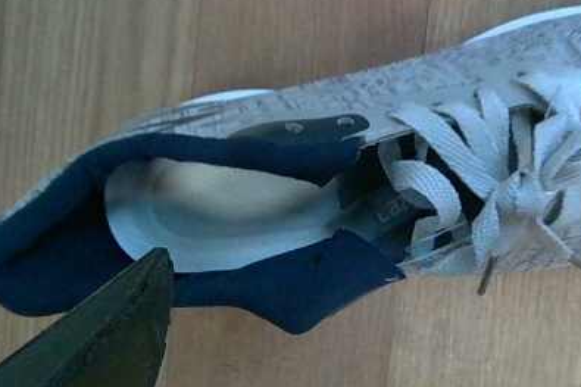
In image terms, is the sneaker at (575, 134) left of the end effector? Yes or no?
No.

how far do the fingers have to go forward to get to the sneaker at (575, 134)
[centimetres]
5.9 centimetres.

